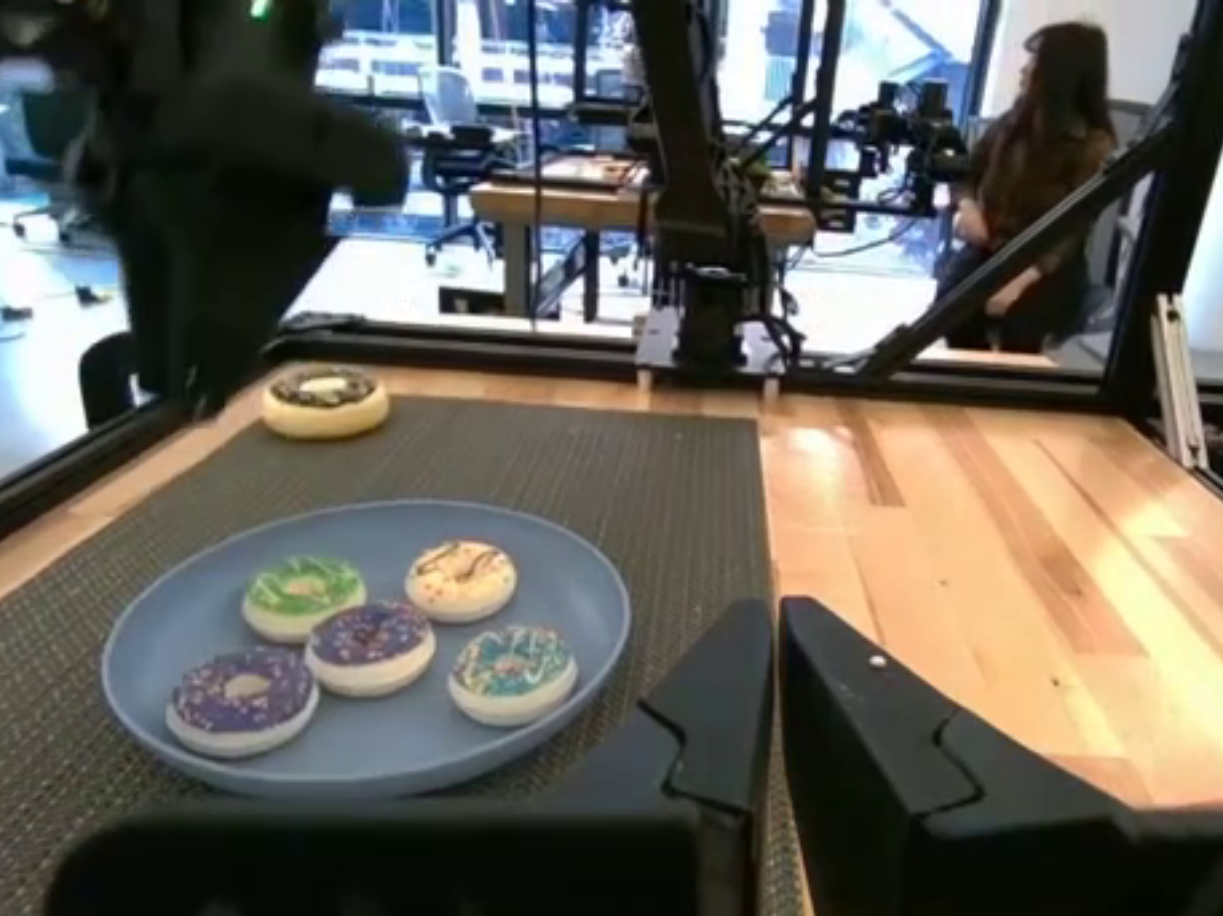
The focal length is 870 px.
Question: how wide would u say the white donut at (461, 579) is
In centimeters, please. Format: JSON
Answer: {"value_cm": 4.9}

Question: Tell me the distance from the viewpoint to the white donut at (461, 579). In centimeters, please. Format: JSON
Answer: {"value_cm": 40.0}

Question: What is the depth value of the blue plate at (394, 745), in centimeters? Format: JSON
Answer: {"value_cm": 32.8}

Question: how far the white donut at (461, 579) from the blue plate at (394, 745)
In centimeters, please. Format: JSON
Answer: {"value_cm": 9.1}

